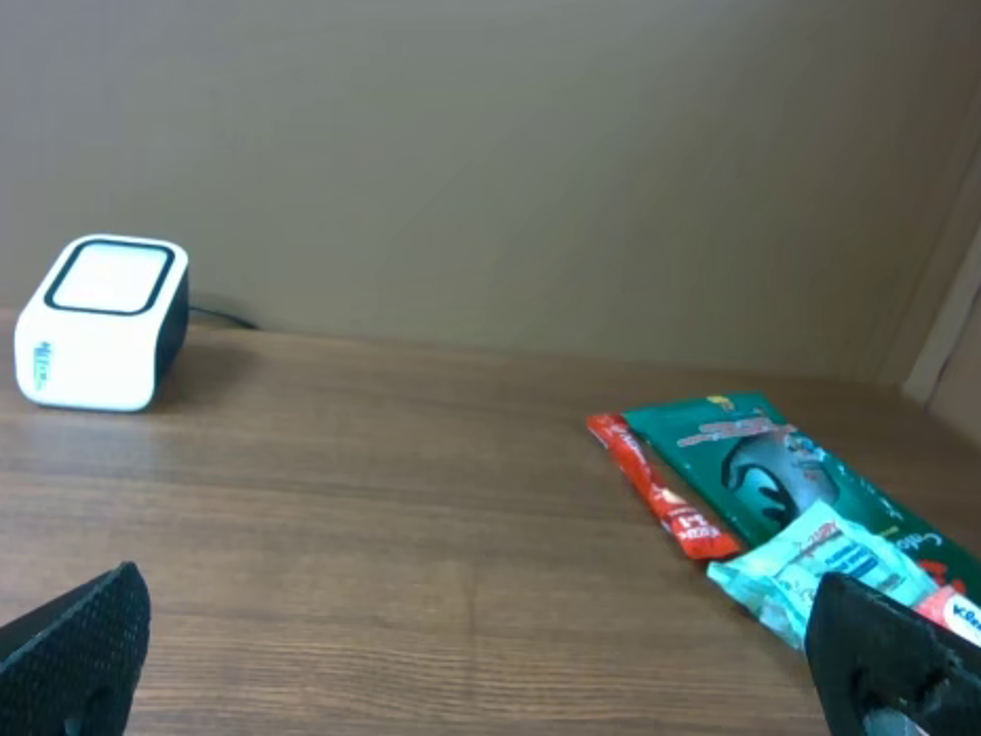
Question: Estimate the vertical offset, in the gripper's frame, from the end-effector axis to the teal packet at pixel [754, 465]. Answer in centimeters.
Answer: 20.7cm down

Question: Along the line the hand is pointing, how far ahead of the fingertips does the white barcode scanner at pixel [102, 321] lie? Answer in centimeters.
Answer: ~34.7cm

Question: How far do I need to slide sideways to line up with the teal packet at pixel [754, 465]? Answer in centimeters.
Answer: 19.7cm right

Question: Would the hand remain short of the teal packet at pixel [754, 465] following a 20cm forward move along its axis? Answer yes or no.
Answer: yes

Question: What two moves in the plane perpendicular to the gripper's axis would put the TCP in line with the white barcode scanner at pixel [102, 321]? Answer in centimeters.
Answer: 25.3cm left and 9.7cm down

